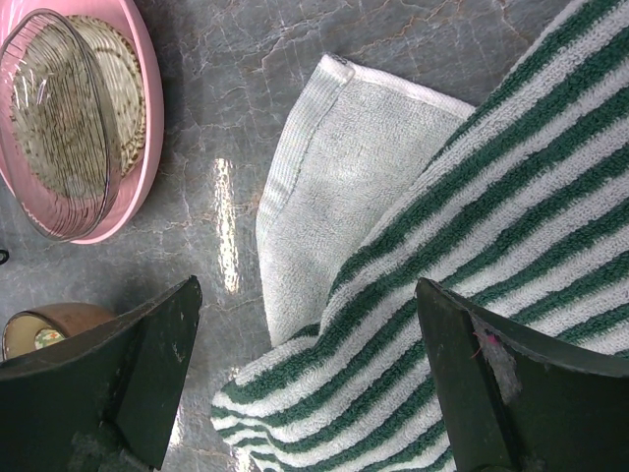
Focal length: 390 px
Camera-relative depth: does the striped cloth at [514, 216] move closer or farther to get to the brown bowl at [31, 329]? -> farther
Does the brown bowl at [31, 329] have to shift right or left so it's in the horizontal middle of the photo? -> right
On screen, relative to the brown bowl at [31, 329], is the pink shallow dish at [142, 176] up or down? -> up
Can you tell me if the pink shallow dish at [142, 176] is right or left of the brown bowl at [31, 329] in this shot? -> right
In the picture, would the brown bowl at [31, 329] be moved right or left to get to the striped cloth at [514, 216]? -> right
